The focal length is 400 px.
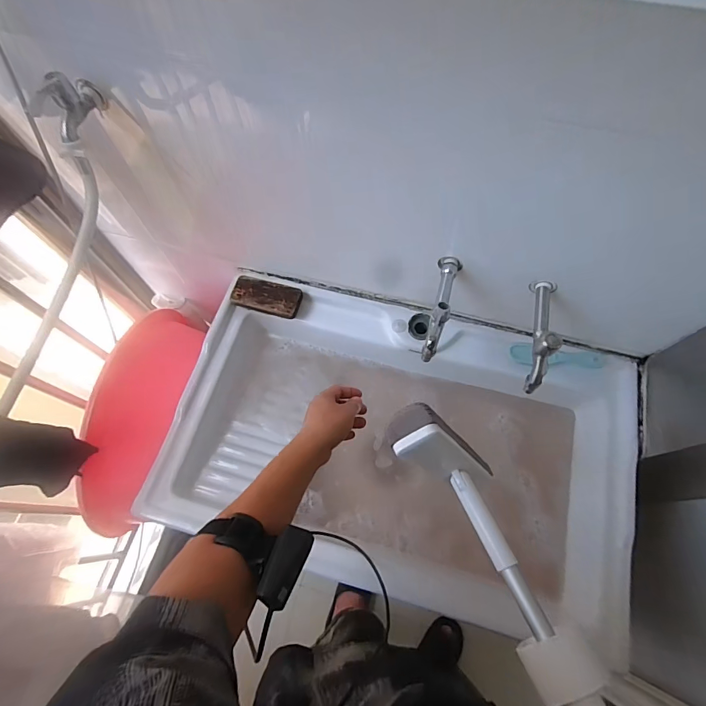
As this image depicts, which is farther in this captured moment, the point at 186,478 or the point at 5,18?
the point at 186,478

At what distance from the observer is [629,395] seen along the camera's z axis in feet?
2.407

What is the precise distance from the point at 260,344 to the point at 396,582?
1.702ft

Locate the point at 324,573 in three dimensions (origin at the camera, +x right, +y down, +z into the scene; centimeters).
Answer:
(-4.4, 33.8, 61.1)

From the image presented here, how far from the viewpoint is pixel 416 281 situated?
802 mm

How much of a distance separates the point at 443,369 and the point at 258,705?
61.3cm

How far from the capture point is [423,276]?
79.8 centimetres

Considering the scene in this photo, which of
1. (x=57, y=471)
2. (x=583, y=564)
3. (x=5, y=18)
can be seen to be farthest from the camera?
(x=583, y=564)

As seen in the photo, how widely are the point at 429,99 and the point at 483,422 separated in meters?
0.615

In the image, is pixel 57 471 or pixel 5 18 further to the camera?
pixel 57 471

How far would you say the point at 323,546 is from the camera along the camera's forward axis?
63.7 centimetres

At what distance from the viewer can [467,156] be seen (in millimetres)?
737

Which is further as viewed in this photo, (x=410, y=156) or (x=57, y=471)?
(x=410, y=156)

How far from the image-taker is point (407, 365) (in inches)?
34.03

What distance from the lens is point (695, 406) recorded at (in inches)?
29.86

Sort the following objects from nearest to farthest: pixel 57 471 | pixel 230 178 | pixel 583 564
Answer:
pixel 57 471
pixel 583 564
pixel 230 178

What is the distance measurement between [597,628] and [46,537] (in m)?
0.979

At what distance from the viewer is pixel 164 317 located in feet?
3.073

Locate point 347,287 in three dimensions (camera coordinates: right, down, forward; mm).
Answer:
(-12, -135, 818)

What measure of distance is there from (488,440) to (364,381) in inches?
11.20

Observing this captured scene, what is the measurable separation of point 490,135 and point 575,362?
1.444ft

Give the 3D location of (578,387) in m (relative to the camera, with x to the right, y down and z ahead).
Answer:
(0.463, 0.070, 0.817)

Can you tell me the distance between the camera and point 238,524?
15.50 inches
